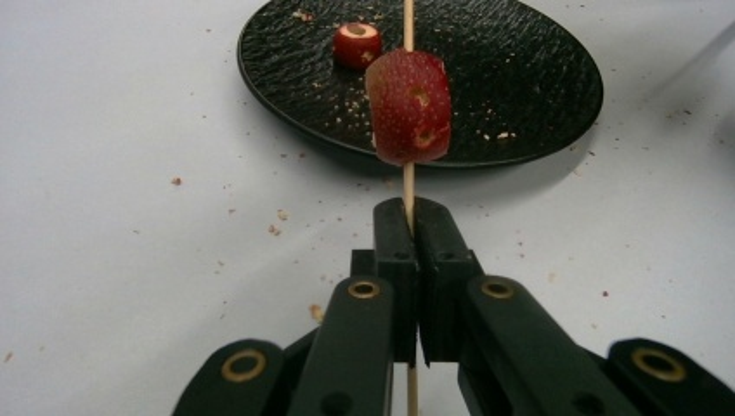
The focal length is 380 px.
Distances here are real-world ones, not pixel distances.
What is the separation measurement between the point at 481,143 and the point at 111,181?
172 millimetres

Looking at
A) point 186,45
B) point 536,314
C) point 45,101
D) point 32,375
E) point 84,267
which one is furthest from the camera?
point 186,45

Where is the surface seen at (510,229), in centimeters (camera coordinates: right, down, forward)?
(6.4, 1.0, 16.8)

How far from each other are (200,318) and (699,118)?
0.987 ft

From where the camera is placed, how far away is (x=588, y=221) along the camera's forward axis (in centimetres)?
17.5

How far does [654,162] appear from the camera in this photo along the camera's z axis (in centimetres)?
20.4

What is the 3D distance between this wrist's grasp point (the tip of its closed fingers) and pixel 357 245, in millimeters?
47

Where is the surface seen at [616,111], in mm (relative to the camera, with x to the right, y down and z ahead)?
(155, -60, 232)

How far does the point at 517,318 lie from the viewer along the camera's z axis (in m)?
0.062

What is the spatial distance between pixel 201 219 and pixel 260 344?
0.113 m

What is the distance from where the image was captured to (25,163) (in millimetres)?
174

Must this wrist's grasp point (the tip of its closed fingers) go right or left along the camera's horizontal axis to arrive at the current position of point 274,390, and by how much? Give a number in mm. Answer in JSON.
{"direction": "left", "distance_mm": 23}

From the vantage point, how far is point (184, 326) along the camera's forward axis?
0.131 meters

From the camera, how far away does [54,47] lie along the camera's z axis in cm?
23.5

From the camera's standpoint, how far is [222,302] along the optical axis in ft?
0.453

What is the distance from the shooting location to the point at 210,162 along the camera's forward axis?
0.597ft

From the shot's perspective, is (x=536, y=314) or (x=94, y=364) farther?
(x=94, y=364)

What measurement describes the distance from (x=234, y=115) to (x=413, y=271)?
164mm

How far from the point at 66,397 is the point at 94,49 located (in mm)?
216

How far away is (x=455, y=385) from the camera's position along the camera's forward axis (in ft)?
0.394

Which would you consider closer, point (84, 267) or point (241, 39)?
point (84, 267)

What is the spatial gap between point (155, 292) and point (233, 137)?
0.088 m

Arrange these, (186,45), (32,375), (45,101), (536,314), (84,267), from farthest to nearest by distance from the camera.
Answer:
(186,45), (45,101), (84,267), (32,375), (536,314)

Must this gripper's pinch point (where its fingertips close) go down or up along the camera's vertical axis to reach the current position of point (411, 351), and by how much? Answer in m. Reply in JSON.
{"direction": "down", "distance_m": 0.023}

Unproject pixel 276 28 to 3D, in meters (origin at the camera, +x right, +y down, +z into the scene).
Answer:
(-0.057, -0.111, 0.232)

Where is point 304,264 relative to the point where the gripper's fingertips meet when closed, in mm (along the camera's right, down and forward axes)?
(-35, 15, 37)

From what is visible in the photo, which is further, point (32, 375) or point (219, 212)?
point (219, 212)
